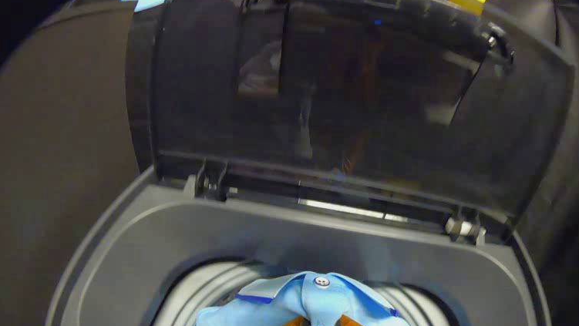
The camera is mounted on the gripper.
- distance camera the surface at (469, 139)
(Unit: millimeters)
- Approx. 207mm
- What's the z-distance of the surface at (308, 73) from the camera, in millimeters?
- Approx. 217mm
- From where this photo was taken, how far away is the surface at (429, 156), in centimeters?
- Approx. 22cm
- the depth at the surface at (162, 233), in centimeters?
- Approx. 20cm
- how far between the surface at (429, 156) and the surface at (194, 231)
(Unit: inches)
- Approx. 10in
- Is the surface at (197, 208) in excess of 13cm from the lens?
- Yes
